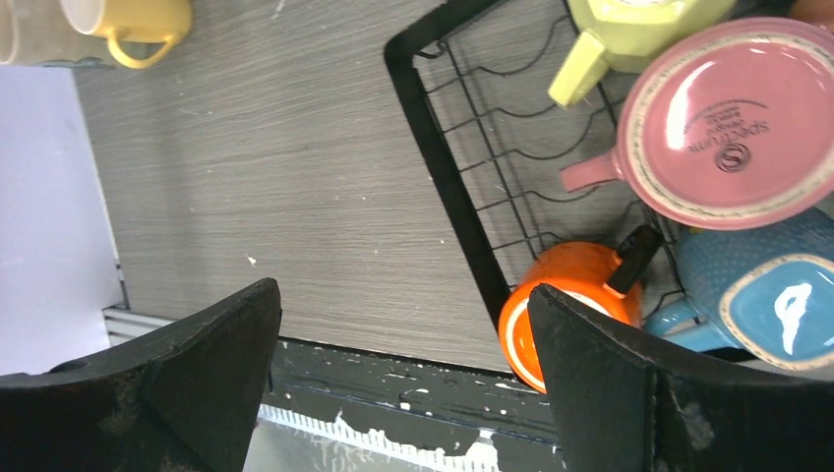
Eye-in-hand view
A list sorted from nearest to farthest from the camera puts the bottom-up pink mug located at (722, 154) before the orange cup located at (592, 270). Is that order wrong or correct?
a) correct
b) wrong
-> a
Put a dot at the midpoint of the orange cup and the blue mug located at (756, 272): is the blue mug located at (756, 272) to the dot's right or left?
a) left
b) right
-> b
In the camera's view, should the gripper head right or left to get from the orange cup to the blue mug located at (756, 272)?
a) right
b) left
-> a
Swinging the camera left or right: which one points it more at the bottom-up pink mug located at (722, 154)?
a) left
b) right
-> b
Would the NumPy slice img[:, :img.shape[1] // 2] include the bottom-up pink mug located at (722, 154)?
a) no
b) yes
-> a
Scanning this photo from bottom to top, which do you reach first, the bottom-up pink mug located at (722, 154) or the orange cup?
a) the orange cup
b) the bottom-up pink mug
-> a
